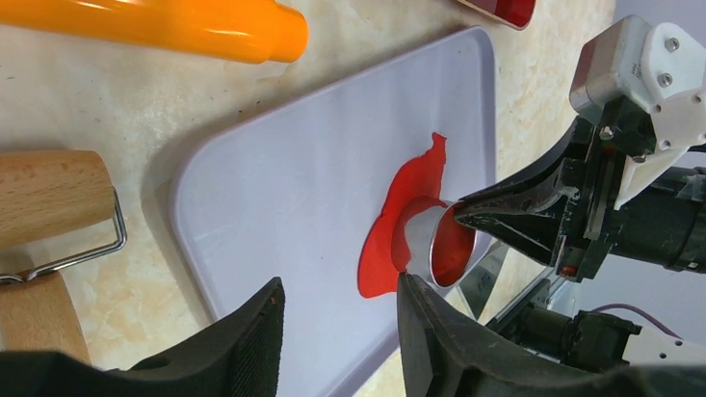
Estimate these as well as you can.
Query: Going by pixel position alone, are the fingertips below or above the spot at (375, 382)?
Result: In the 2D image, the fingertips are above the spot at (375, 382).
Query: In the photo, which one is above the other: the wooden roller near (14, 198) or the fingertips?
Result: In the photo, the wooden roller near (14, 198) is above the fingertips.
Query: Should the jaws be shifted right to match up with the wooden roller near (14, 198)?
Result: No
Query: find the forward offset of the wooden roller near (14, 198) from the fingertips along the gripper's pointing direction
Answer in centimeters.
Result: Close to 1.0 cm.
